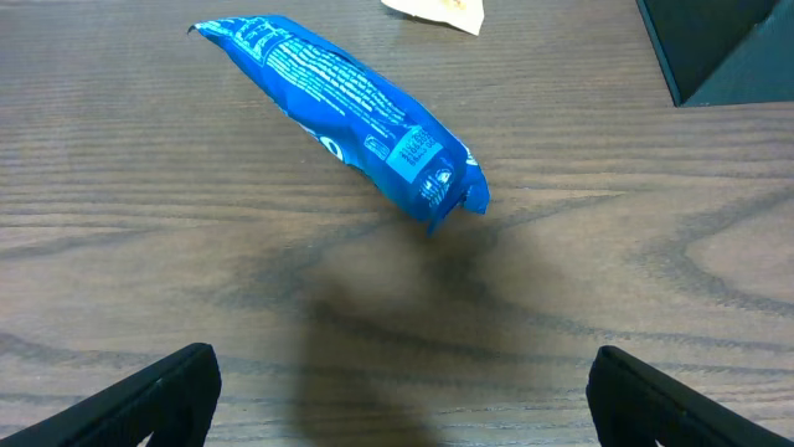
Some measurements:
The up/down move of the end effector in its own frame that lines it up with the blue packet at (374, 126) is 30 mm up.
To grasp the blue packet at (374, 126), the jaws have to slide left.
Counting only the direction the gripper points, the blue packet at (374, 126) is ahead of the jaw tips by 119 mm.
